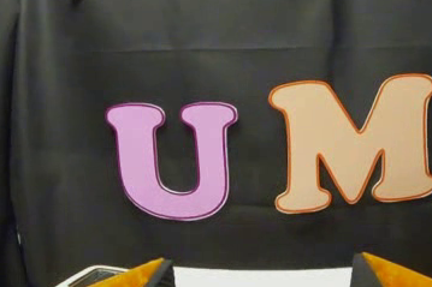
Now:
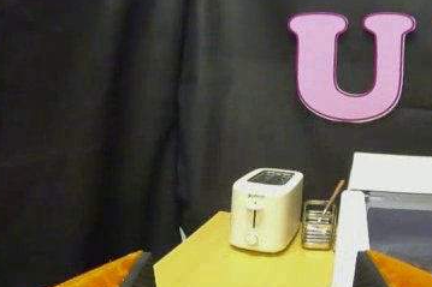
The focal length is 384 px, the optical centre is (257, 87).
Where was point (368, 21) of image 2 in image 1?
[186, 113]
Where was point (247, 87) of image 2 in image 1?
[68, 184]
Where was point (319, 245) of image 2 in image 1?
out of view
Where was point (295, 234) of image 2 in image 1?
out of view
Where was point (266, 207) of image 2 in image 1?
out of view
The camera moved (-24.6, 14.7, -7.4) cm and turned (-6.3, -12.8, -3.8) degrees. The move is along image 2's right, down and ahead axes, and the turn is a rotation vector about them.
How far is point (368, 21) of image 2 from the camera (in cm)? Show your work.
Same point in image 1: (186, 113)
Lens distortion: too large to triangulate
Depth ≈ 89.9 cm
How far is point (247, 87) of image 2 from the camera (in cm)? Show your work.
Same point in image 1: (68, 184)
Lens distortion: too large to triangulate
Depth ≈ 100.2 cm
